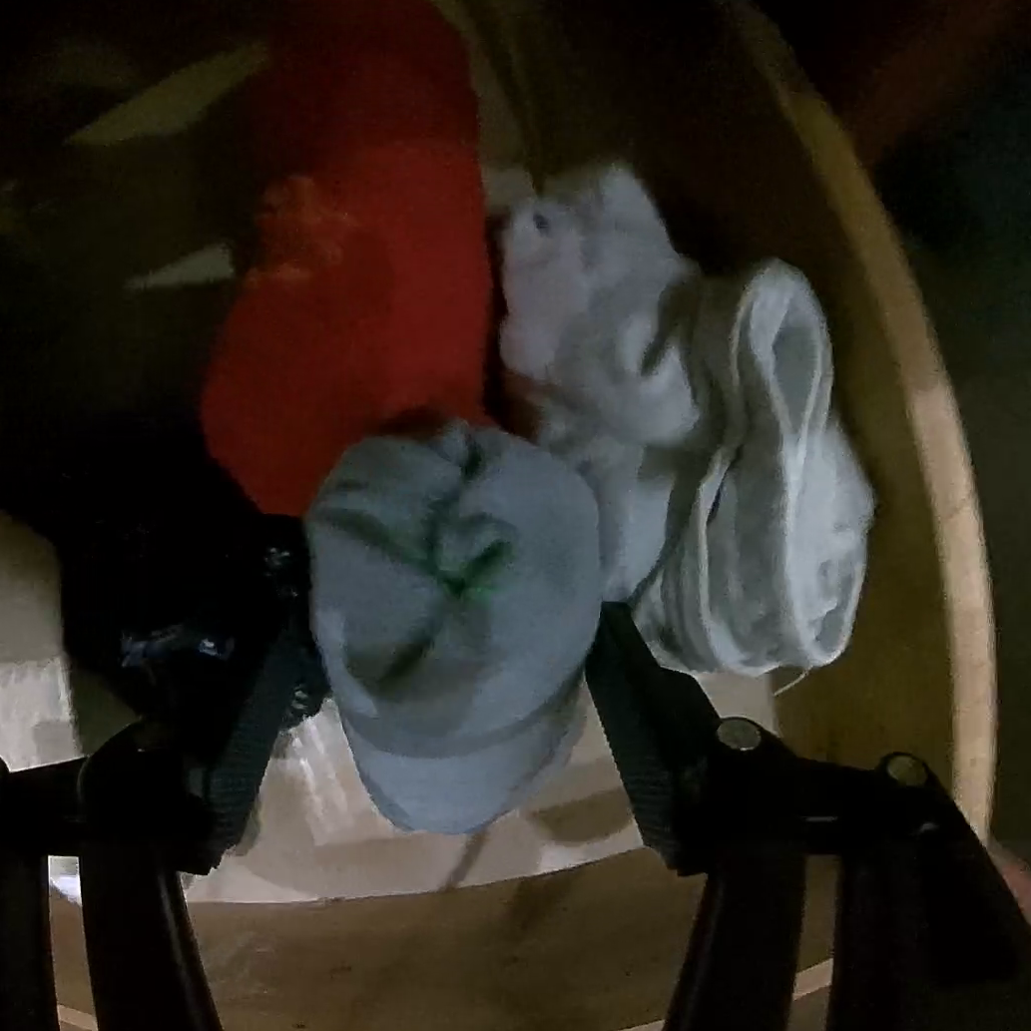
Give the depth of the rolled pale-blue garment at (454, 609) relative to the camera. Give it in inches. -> Maybe 3.2 in.
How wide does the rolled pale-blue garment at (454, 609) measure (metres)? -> Maybe 0.041 m.
